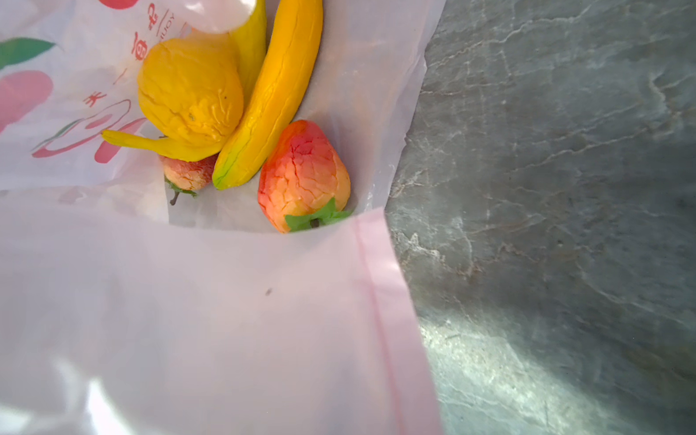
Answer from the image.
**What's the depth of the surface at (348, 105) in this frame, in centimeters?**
Approximately 19.3 cm.

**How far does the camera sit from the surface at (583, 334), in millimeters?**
The surface at (583, 334) sits about 117 mm away.

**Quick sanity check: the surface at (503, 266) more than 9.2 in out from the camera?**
No.

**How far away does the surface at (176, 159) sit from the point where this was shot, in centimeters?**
I'd estimate 24.3 cm.

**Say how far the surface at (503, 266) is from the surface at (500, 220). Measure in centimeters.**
2.0 cm or so.

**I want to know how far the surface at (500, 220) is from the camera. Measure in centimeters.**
Estimated at 13.6 cm.

